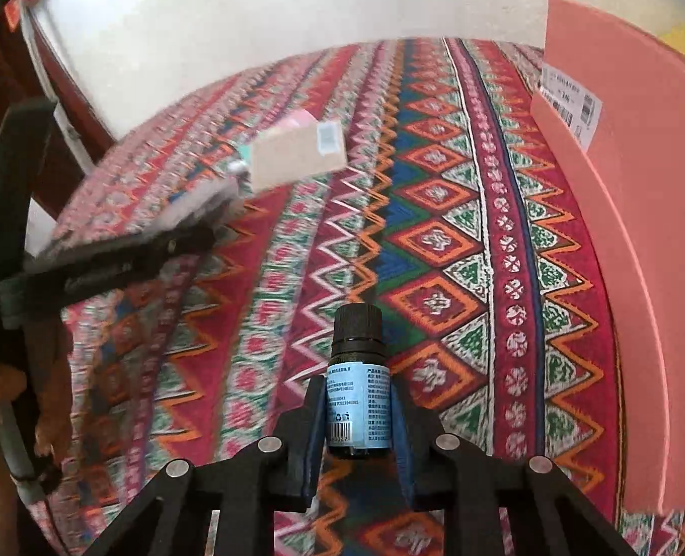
[INFO] nearest to cam (the surface at (549, 453)|the surface at (381, 75)): the surface at (549, 453)
[INFO] camera depth of the surface at (238, 225): 21 centimetres
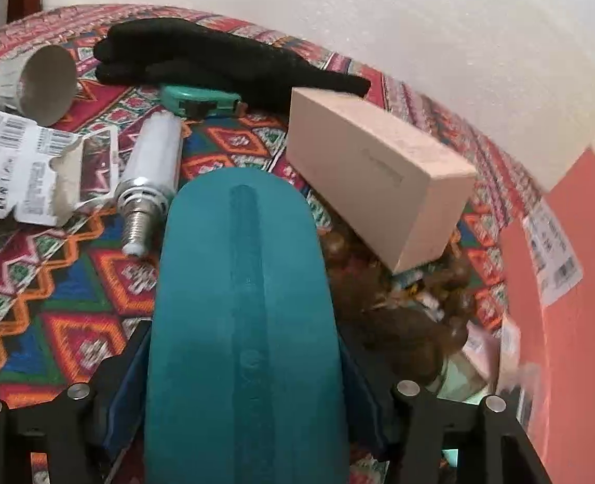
[INFO] nearest to cam (the surface at (367, 184)|the surface at (271, 11)): the surface at (367, 184)
[INFO] camera depth of the surface at (34, 361): 9 centimetres
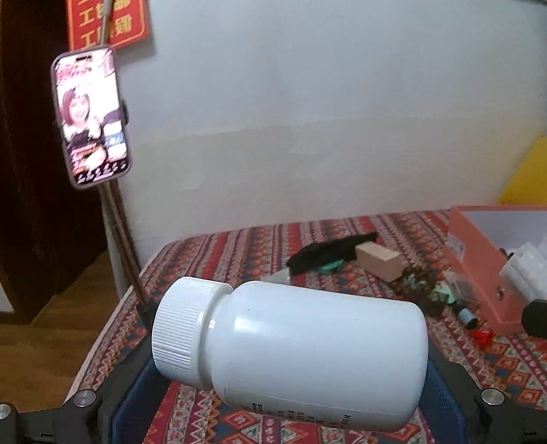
[INFO] camera depth of the surface at (403, 344): 7 centimetres
